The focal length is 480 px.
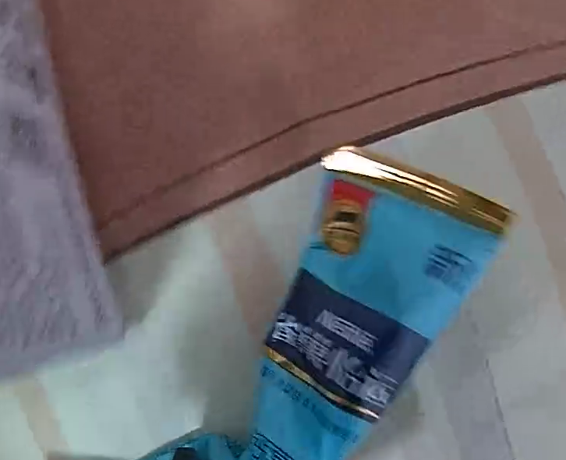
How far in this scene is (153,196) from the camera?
14.3 centimetres

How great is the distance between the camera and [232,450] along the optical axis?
0.405 ft

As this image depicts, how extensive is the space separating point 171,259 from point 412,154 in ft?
0.253

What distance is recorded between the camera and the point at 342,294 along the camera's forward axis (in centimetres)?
10.8

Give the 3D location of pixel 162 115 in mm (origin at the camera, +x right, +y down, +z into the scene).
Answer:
(-37, -37, 146)

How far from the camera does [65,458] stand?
138 millimetres

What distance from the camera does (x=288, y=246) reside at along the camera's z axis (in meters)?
0.137

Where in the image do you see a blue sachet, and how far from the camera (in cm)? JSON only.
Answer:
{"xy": [362, 326], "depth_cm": 10.4}

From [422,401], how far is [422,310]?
44 millimetres

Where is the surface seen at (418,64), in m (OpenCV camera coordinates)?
(0.041, -0.053, 0.139)

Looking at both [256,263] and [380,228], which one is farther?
[256,263]

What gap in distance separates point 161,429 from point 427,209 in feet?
0.330

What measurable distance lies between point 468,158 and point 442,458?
0.089 meters

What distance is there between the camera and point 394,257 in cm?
10.5

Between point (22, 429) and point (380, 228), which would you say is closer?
point (380, 228)

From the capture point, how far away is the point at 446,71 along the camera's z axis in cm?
13.8

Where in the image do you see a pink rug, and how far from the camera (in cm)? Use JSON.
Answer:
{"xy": [299, 6], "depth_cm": 14.6}

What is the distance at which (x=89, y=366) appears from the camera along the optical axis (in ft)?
0.458
